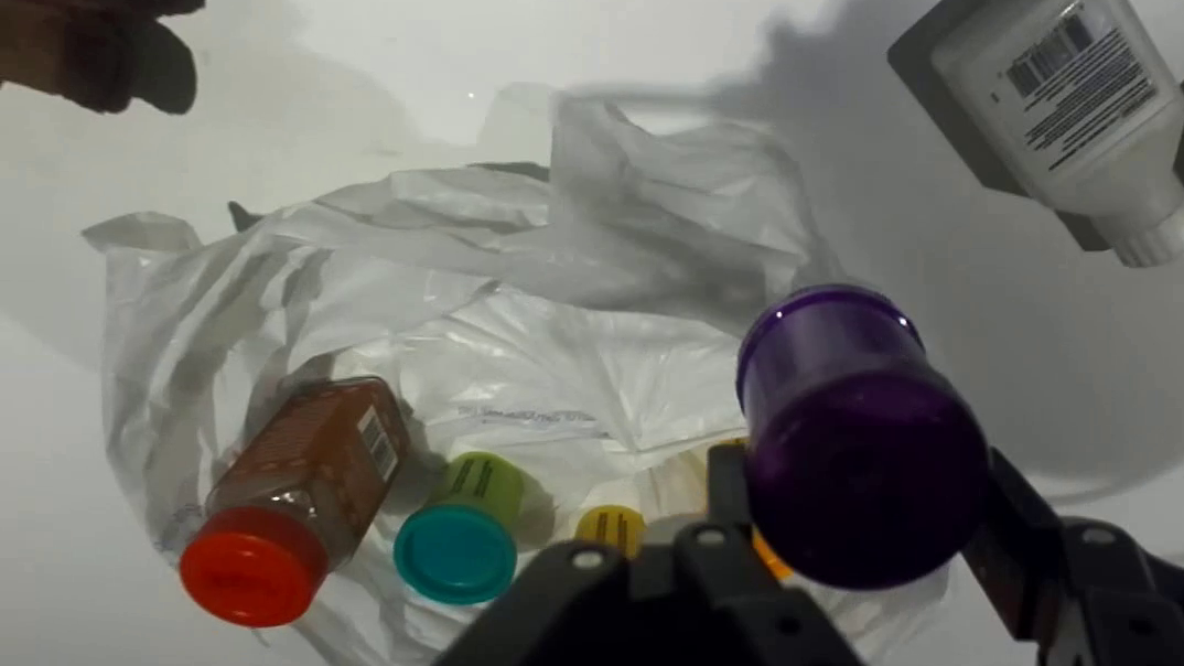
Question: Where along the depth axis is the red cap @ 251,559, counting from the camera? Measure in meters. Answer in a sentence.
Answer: Looking through the camera, the red cap @ 251,559 is about 0.271 meters away.

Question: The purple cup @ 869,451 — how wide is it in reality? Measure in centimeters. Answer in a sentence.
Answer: From the image, the width of the purple cup @ 869,451 is estimated at 4.1 centimeters.

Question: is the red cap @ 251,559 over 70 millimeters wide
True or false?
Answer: false

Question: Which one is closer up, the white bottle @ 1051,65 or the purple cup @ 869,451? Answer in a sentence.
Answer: In the depth comparison of the white bottle @ 1051,65 and the purple cup @ 869,451, the closer one is the purple cup.

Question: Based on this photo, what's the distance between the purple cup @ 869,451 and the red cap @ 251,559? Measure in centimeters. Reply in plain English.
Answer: Straight-line distance, the purple cup @ 869,451 to the red cap @ 251,559: 22.6 centimeters.

